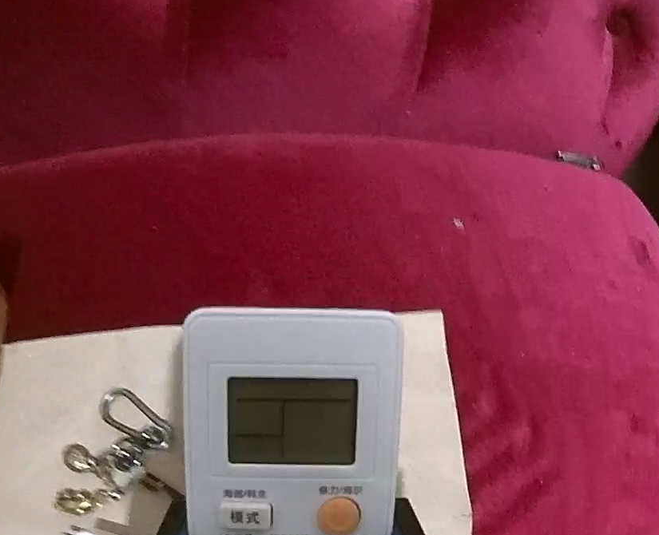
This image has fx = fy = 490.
Input: Depth to the spot at pixel column 85, row 277, please. Roughly is fine.
Output: approx. 0.29 m
Input: From the remote @ column 291, row 517, how far is the spot at pixel column 85, row 277? Roughly is fine.
Output: approx. 0.25 m
Input: Does the gap between the lens and the spot at pixel column 68, row 339 exceed 0.48 m? Return a boolean.
Output: false
Input: Taking the remote @ column 291, row 517 as the closer one, how much farther is the spot at pixel column 516, row 130? Roughly is fine.
Output: approx. 0.33 m
Input: How much more distant than the spot at pixel column 6, row 465 is the spot at pixel column 326, row 114? Roughly is fine.
Output: approx. 0.18 m
Input: Where along the depth axis is the spot at pixel column 311, row 179, counting from the camera? Roughly is fine.
Output: approx. 0.36 m
Input: camera to the spot at pixel column 137, row 33 distance pls
Roughly is fine.
Output: approx. 0.32 m
Input: Please estimate how far the spot at pixel column 137, row 33 lies from the spot at pixel column 326, row 114. Roughly is fine.
Output: approx. 0.16 m
